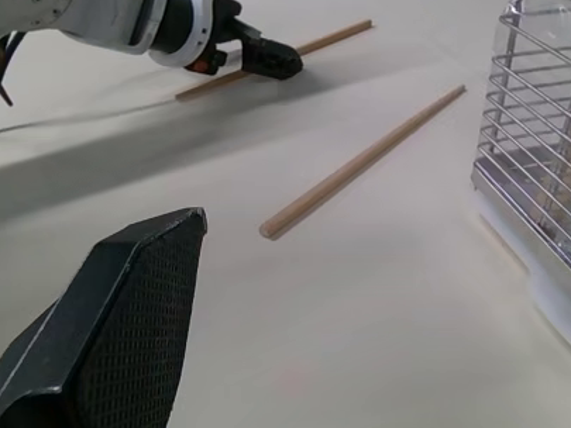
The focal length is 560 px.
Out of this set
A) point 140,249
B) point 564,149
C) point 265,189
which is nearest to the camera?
point 140,249

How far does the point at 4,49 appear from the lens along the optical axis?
0.346m

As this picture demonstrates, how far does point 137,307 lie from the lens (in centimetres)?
7.2

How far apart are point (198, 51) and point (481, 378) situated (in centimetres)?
29.6

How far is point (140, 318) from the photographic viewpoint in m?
0.073

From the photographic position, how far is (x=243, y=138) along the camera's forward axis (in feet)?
1.279

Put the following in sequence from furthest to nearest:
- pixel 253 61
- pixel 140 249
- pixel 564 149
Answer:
pixel 253 61 → pixel 564 149 → pixel 140 249

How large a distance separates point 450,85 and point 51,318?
17.64 inches

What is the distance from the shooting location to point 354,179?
0.348m

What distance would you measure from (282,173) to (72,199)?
127 mm

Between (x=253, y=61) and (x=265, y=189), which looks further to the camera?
(x=253, y=61)

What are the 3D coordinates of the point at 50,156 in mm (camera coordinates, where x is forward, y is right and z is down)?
(378, -157, -38)

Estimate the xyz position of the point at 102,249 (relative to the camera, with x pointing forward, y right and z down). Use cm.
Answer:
(7.6, -2.5, 0.5)

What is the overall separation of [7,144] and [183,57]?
137mm

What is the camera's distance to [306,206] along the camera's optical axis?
32.2cm

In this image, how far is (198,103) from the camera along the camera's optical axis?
438 millimetres

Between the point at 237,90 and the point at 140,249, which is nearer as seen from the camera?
the point at 140,249

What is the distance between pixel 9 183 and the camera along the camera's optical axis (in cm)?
35.2

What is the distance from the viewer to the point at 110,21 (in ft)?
1.157

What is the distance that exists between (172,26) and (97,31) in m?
0.056

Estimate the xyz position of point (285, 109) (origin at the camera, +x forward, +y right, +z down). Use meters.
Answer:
(0.427, 0.001, -0.081)

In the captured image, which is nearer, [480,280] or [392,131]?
[480,280]
